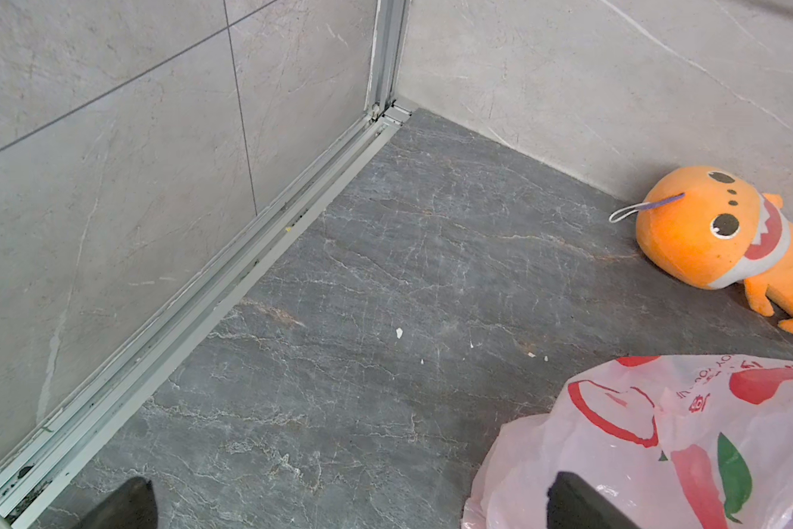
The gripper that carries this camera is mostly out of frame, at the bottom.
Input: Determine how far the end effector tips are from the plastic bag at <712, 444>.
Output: ~8.7 in
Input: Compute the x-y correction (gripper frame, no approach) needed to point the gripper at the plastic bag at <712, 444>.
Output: 7.4 in to the right, then 3.1 in down
